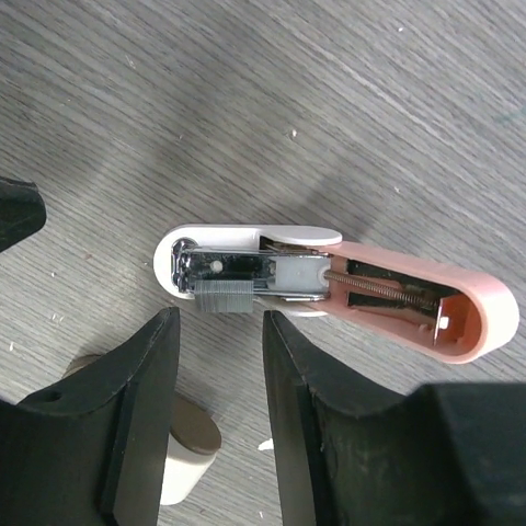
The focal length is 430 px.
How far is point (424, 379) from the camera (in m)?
0.184
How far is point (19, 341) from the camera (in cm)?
17.1
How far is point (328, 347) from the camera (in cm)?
17.8
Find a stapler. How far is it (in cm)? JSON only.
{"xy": [455, 312], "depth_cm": 10.7}
